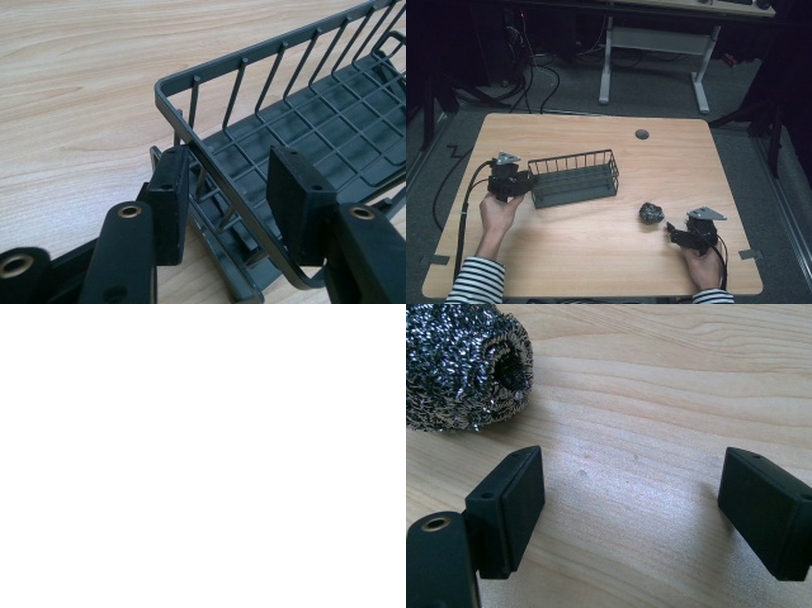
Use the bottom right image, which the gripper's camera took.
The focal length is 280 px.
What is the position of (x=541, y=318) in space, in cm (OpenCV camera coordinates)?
(-3.9, -7.9, 15.7)

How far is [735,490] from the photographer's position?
0.084m

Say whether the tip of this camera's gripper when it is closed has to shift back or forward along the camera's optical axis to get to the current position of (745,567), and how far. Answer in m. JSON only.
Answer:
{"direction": "back", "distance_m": 0.017}

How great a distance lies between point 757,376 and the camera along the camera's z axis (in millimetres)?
137

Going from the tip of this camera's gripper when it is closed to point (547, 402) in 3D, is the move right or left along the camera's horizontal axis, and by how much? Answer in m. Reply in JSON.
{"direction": "left", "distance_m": 0.038}

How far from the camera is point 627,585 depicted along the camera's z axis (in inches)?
3.63

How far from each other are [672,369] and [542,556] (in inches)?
4.15

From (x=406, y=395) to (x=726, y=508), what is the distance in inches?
4.37

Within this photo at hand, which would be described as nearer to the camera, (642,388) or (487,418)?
(487,418)

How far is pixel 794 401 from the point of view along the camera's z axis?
13.0 cm

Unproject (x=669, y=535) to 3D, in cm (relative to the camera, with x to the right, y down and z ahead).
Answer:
(2.2, 2.9, 10.0)

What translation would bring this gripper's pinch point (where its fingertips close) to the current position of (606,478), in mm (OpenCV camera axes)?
(-10, 2, -2)

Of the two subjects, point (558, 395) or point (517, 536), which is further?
point (558, 395)

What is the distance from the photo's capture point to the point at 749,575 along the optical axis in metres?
0.094

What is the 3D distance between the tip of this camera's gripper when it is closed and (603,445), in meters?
0.017

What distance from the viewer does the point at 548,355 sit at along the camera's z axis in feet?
0.468

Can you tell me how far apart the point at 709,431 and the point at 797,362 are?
0.225ft

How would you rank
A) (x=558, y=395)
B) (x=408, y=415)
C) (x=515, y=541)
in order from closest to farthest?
(x=515, y=541) < (x=408, y=415) < (x=558, y=395)

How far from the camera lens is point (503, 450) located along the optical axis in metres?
0.116

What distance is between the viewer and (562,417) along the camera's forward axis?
4.89 inches

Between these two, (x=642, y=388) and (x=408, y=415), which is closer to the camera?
(x=408, y=415)

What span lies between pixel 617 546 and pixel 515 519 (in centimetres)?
4.2

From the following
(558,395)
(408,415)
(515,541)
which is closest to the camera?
(515,541)

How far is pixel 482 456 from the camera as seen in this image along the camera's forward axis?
0.377 ft

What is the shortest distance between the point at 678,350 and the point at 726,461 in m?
0.081

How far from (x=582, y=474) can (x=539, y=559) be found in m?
0.035

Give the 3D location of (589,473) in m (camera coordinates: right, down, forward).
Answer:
(-0.008, 0.007, 0.112)
